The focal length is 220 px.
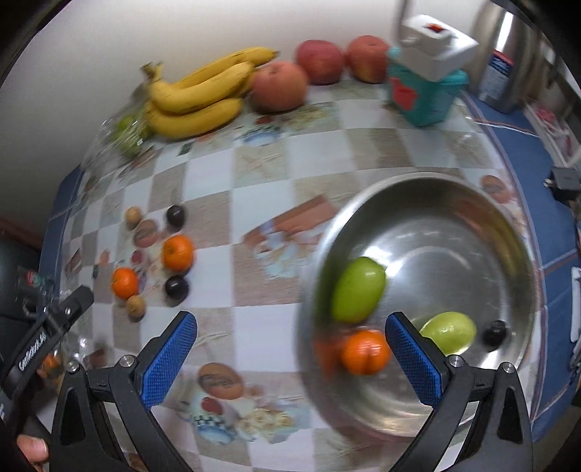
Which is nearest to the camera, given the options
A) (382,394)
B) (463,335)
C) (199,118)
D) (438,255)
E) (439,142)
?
(463,335)

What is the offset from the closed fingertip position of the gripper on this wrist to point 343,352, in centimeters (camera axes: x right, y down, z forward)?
(4.0, 4.2, 2.5)

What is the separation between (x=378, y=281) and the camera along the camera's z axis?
0.153 m

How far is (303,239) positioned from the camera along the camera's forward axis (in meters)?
0.205

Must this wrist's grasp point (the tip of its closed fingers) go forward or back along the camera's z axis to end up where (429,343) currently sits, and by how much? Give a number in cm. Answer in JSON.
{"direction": "back", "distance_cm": 5.5}

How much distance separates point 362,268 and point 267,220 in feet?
0.340

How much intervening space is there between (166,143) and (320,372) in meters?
0.375

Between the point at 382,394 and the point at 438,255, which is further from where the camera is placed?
the point at 438,255

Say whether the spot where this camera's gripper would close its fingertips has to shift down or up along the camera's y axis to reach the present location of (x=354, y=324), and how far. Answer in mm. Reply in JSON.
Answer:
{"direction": "down", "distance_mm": 27}

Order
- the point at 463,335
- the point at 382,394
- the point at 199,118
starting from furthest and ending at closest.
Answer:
1. the point at 199,118
2. the point at 382,394
3. the point at 463,335

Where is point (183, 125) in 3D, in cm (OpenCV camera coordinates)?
(-14.9, -17.5, 25.3)

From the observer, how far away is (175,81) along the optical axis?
260 mm

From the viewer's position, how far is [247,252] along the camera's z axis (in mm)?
213

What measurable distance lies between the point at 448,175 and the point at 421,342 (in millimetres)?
165

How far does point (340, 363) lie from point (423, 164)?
21.8cm

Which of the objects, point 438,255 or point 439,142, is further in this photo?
point 439,142

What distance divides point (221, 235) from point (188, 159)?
0.132 metres

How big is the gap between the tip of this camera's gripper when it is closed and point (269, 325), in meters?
0.072

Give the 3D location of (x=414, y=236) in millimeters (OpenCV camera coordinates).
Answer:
(116, -13, 185)

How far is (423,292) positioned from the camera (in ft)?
0.562

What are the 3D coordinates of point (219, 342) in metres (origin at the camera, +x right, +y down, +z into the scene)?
(-0.067, 0.090, 0.195)

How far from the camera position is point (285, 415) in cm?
16.5

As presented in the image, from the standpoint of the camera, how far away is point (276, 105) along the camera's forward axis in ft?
0.771

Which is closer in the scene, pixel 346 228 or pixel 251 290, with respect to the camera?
pixel 346 228

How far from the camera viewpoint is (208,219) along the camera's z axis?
0.755 feet

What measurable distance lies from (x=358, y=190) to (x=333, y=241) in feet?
0.239

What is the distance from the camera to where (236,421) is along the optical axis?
6.66 inches
